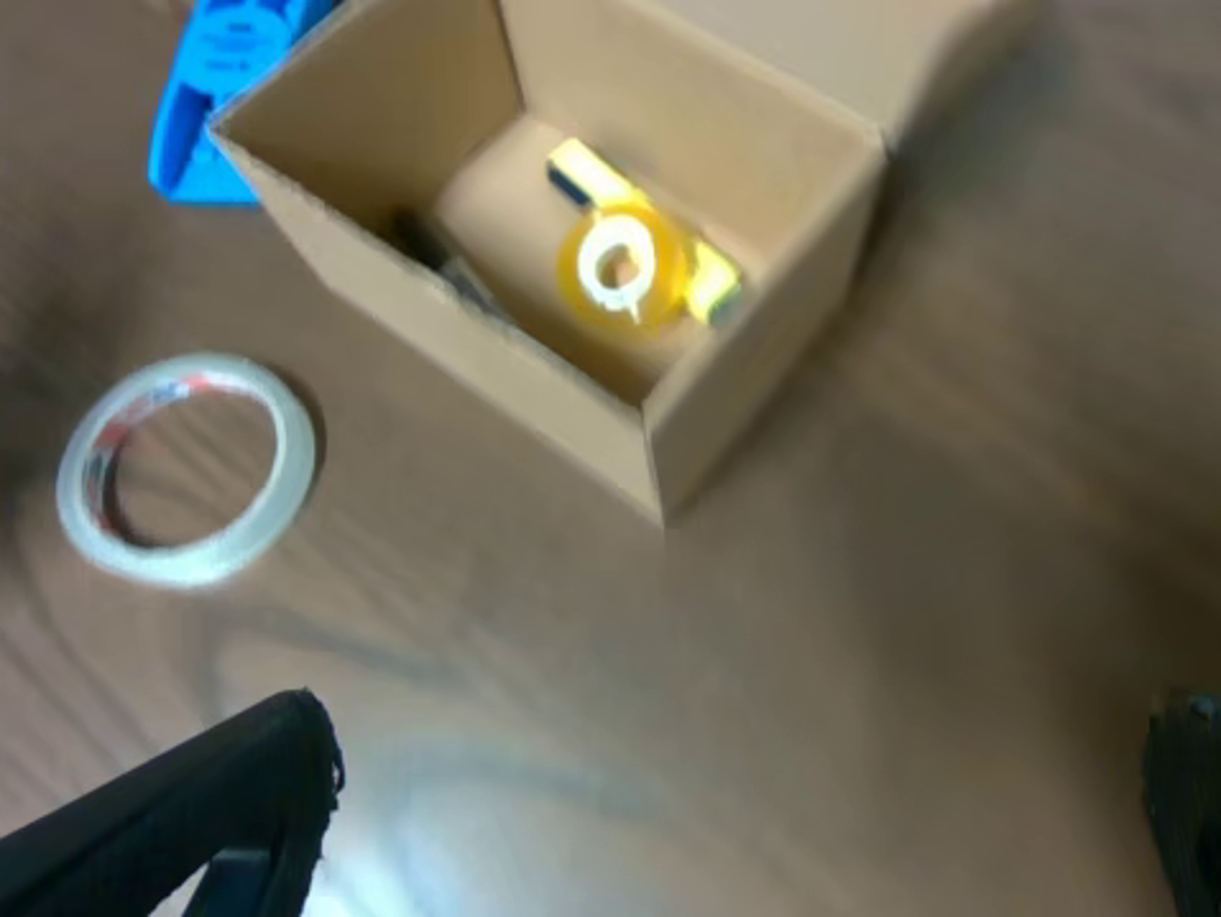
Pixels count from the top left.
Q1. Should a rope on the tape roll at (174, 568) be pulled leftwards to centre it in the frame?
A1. no

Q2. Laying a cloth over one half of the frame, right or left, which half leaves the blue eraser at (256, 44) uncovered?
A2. right

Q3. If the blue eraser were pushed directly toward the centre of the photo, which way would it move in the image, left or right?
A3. right

